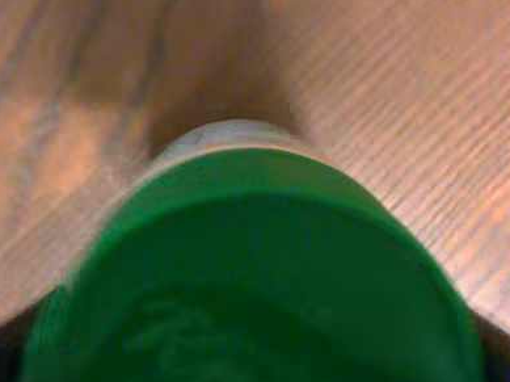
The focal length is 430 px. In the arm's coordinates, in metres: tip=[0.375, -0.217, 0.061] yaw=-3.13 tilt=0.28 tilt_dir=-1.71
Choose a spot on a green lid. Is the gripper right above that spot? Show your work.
Green lid: at (214, 296)
Spot straight below the gripper: (236, 232)
Offset right in the picture ≈ -0.005 m
Offset up in the picture ≈ 0.018 m, after correcting for the viewing angle (in raw pixels, the point is below the landing spot)
Picture right, in the arm's axes = (cos(yaw), sin(yaw)) = (cos(-3.13), sin(-3.13)) = (-1.000, -0.012)
Picture up, in the arm's axes = (-sin(yaw), cos(yaw)) = (0.012, -1.000)
Move = offset right × picture right + offset up × picture up = -0.005 × (-1.000, -0.012) + 0.018 × (0.012, -1.000) = (0.005, -0.018) m
Goal = tip + move = (0.375, -0.217) + (0.005, -0.018) = (0.380, -0.235) m
Length of the move = √(0.005² + (-0.018)²) = 0.019 m
Lined up (within 0.02 m)? 0.019 < 0.02, so yes
